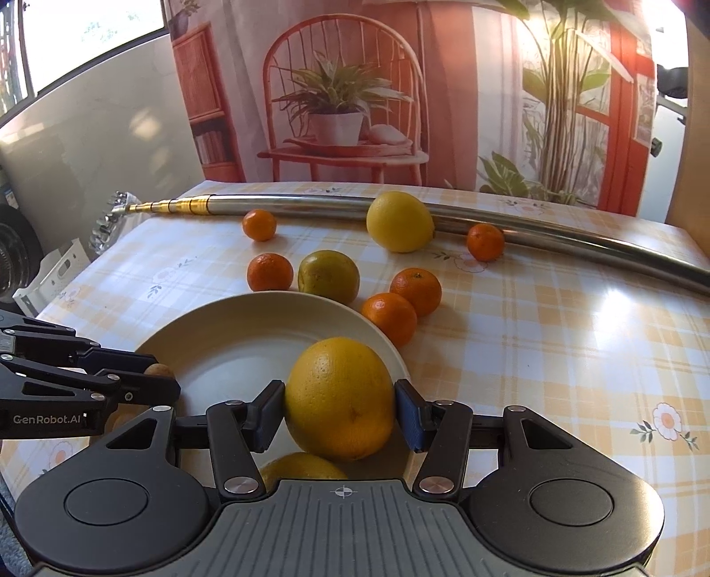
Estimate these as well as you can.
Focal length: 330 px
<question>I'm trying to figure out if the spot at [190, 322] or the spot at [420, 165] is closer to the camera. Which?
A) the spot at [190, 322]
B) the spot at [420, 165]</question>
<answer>A</answer>
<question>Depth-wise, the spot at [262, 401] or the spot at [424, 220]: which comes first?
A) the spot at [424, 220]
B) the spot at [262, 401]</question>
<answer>B</answer>
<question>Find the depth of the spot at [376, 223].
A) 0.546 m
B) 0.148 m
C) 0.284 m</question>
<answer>C</answer>
